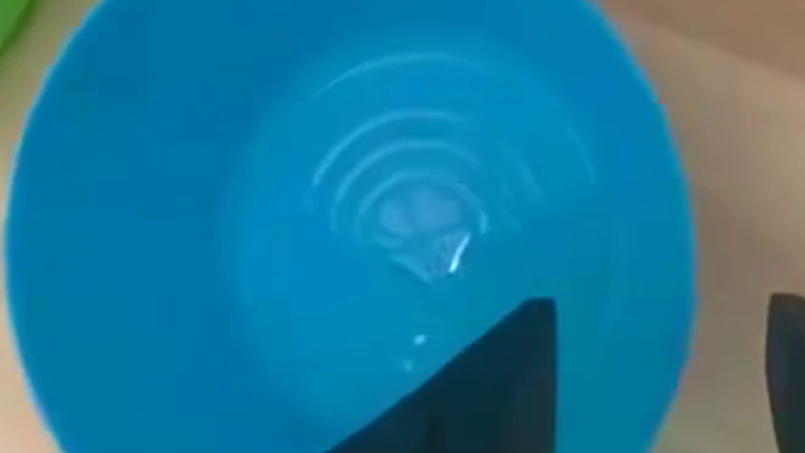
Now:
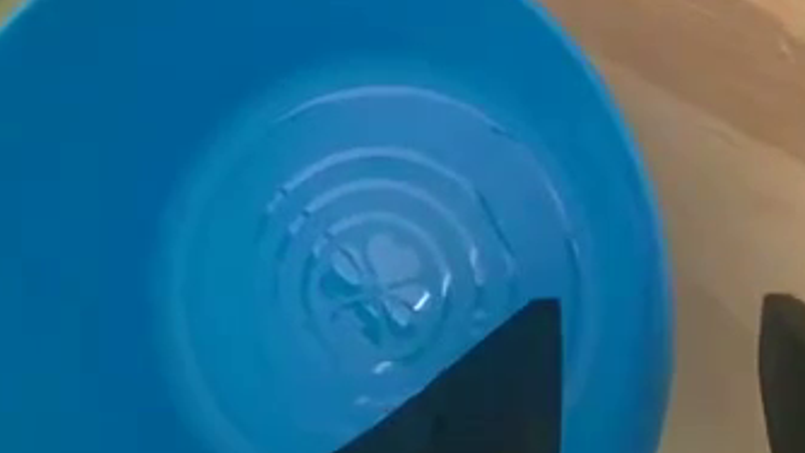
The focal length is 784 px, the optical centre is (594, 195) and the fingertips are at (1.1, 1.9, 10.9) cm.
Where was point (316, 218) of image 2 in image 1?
[360, 181]
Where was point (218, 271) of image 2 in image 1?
[278, 240]
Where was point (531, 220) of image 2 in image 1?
[556, 162]
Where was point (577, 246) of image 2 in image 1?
[600, 181]
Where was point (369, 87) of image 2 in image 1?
[393, 57]
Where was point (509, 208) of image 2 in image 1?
[534, 153]
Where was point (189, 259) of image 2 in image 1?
[251, 233]
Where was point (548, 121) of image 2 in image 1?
[561, 65]
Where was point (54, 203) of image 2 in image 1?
[130, 195]
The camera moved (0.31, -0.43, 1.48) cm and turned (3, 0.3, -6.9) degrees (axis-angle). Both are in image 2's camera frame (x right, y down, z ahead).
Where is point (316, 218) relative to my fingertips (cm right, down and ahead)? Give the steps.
In image 1: (360, 181)
Lens distortion: small
With the camera's turn undone = (360, 181) rotated by (-3, -0.3, 6.9) degrees = (357, 194)
Parallax in x = 357 - 316 = 41 px
Pixels from centre = 357 - 594 = -237 px
Depth = (focal length * move right - pixels from centre * move ahead) / parallax = (784 * 0.31 - (-237) * 1.48) / 41 = (243.04 - (-350.76)) / 41 = 593.8 / 41 = 14.5 cm
Right of the camera = (x - centre x) * depth / focal length = (316 - 594) * 14.5 / 784 = -5.1 cm
Down from the camera = (y - centre y) * depth / focal length = (218 - 195) * 14.5 / 784 = 0.4 cm
From the fingertips = (right, down, depth) - fingertips = (-5.1, 0.4, 14.5) - (1.1, 1.9, 10.9) = (-6.2, -1.5, 3.6) cm
If I closed now, would that point be between the fingertips? no
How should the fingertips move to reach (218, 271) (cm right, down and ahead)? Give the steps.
In image 1: (278, 240)
Lens distortion: small
With the camera's turn undone = (278, 240) rotated by (-3, -0.3, 6.9) degrees = (267, 243)
Parallax in x = 267 - 218 = 49 px
Pixels from centre = 267 - 594 = -327 px
Depth = (focal length * move right - pixels from centre * move ahead) / parallax = (784 * 0.31 - (-327) * 1.48) / 49 = (243.04 - (-483.96)) / 49 = 727 / 49 = 14.8 cm
Right of the camera = (x - centre x) * depth / focal length = (218 - 594) * 14.8 / 784 = -7.1 cm
Down from the camera = (y - centre y) * depth / focal length = (271 - 195) * 14.8 / 784 = 1.4 cm
From the fingertips = (right, down, depth) - fingertips = (-7.1, 1.4, 14.8) - (1.1, 1.9, 10.9) = (-8.2, -0.5, 3.9) cm
If I closed now, would that point be between the fingertips? no
